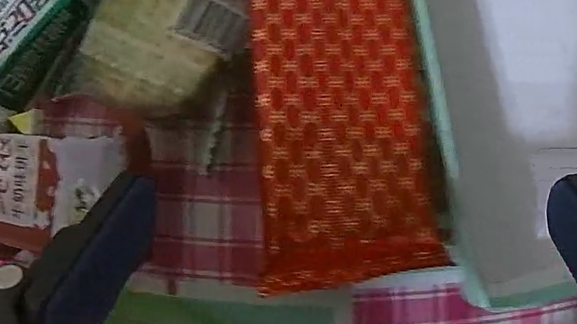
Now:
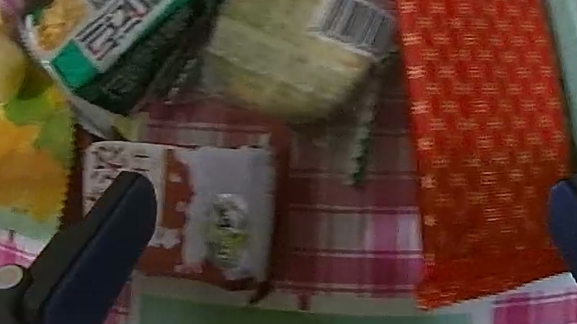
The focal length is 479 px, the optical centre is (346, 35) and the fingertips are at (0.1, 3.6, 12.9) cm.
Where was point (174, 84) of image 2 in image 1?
[59, 82]
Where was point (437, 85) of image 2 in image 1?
[280, 79]
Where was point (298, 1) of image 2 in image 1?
[160, 3]
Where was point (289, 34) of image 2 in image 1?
[149, 33]
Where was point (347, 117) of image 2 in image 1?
[201, 111]
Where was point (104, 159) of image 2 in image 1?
out of view
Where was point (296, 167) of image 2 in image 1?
[157, 158]
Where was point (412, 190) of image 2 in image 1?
[257, 180]
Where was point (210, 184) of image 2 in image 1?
[72, 170]
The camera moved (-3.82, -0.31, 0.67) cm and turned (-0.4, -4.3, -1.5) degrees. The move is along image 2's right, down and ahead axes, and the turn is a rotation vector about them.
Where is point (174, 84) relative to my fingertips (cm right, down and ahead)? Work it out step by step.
Same point in image 1: (59, 82)
Lens distortion: too large to triangulate
Estimated depth: about 16.1 cm
Right of the camera: about -6.1 cm
Down from the camera: about 1.7 cm
From the fingertips = (right, down, depth) - fingertips = (-6.1, 1.7, 16.1) - (0.1, 3.6, 12.9) = (-6.2, -1.9, 3.2) cm
If I closed now, would that point be between the fingertips? no
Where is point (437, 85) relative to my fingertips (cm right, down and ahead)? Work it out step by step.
Same point in image 1: (280, 79)
Lens distortion: small
Corrected for the turn = (280, 79) rotated by (0.4, 4.3, 1.5) degrees = (315, 74)
Parallax in x = 315 - 437 = -122 px
Pixels from centre = 315 - 346 = -31 px
Depth = (focal length * move right - pixels from centre * move ahead) / parallax = (479 * (-3.82) - (-31) * 0.67) / (-122) = (-1829.78 - (-20.77)) / (-122) = -1809.01 / (-122) = 14.8 cm
Right of the camera = (x - centre x) * depth / focal length = (437 - 346) * 14.8 / 479 = 2.8 cm
Down from the camera = (y - centre y) * depth / focal length = (85 - 35) * 14.8 / 479 = 1.5 cm
From the fingertips = (right, down, depth) - fingertips = (2.8, 1.5, 14.8) - (0.1, 3.6, 12.9) = (2.7, -2.1, 1.9) cm
If I closed now, would that point be between the fingertips? no
